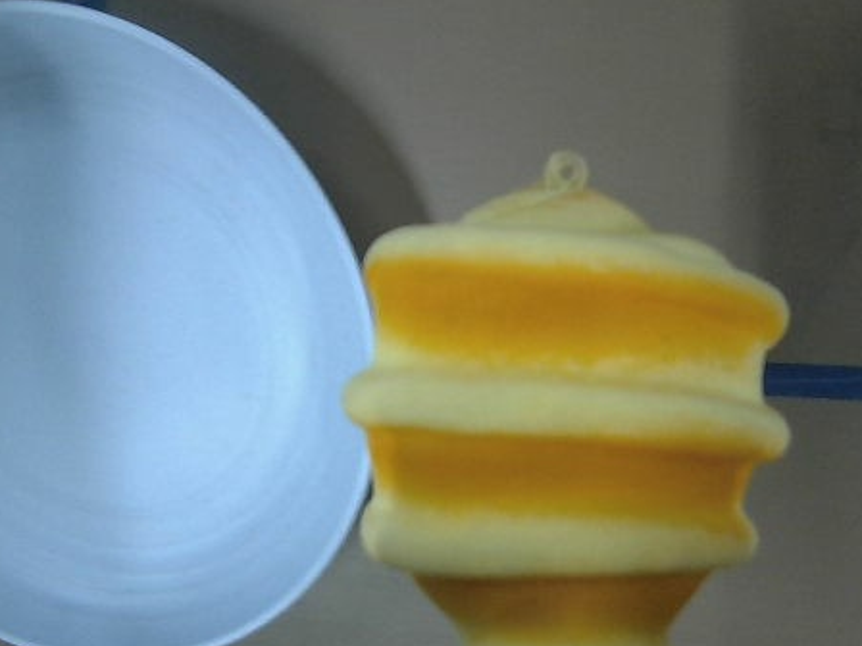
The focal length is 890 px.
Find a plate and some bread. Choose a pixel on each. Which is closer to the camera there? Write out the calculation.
Plate: pixel (74, 335), depth ≈ 28.6 cm
Bread: pixel (570, 433), depth ≈ 11.0 cm
Compare the depths: 11.0 < 28.6
Answer: bread
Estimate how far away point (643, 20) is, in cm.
23.6
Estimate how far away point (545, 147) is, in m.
0.248
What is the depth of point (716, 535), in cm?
11.7
